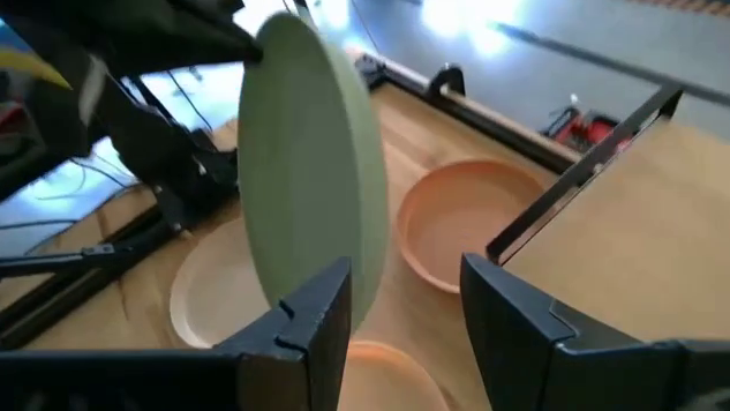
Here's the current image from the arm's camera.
(1) Now find how far the point at x=95, y=218 is from the point at x=664, y=120.
Options: 39.3 cm | 80.5 cm
Solution: 80.5 cm
(2) Okay, how far behind the point at x=675, y=214 does the point at x=152, y=141 sit?
Options: 41.1 cm | 23.2 cm
Solution: 23.2 cm
(3) closer one? the point at x=488, y=38 / the point at x=655, y=320
Options: the point at x=488, y=38 | the point at x=655, y=320
Solution: the point at x=655, y=320
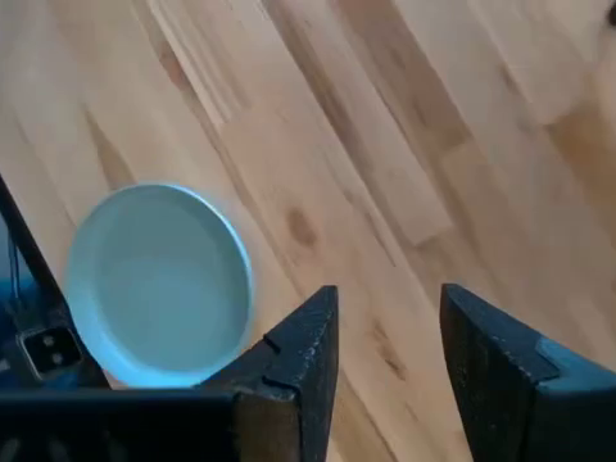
(4) Now find how far the point at x=132, y=54 is from the point at x=612, y=40.
Options: 60.6 cm | 38.5 cm
Solution: 38.5 cm
(5) closer one? the point at x=575, y=427 / the point at x=272, y=179
Options: the point at x=272, y=179 | the point at x=575, y=427
Solution: the point at x=575, y=427
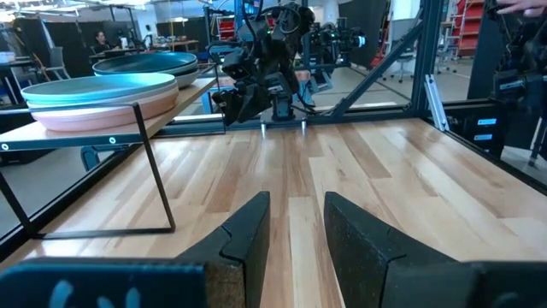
(6) Now find how far the point at x=285, y=47 is from the point at x=443, y=201.
Options: 164.9 cm | 43.9 cm | 22.6 cm | 85.1 cm
Solution: 43.9 cm
(7) closer one? the point at x=285, y=47 / the point at x=72, y=220
Options: the point at x=285, y=47 | the point at x=72, y=220
Solution: the point at x=72, y=220
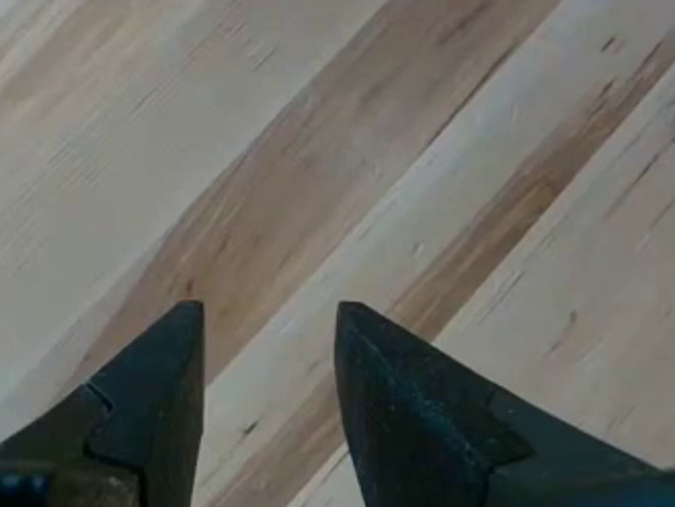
(8) Now find how far the point at x=489, y=442 is from the point at x=499, y=417. [centimetres]
Solution: 0.6 cm
(9) closer one? the point at x=499, y=417 / the point at x=577, y=27
Options: the point at x=577, y=27 | the point at x=499, y=417
Solution: the point at x=499, y=417
